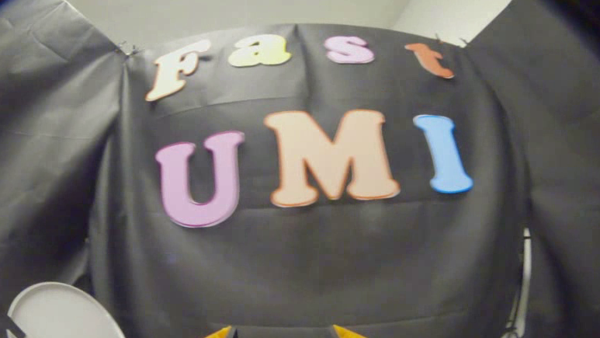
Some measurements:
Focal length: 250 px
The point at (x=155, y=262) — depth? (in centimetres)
61.8
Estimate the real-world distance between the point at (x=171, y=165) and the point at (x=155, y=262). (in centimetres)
35.7
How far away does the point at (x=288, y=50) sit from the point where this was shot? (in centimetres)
94.2
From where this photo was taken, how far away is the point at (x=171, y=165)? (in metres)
0.743
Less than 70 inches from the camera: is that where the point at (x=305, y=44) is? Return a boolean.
true
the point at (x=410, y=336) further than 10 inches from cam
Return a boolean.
true
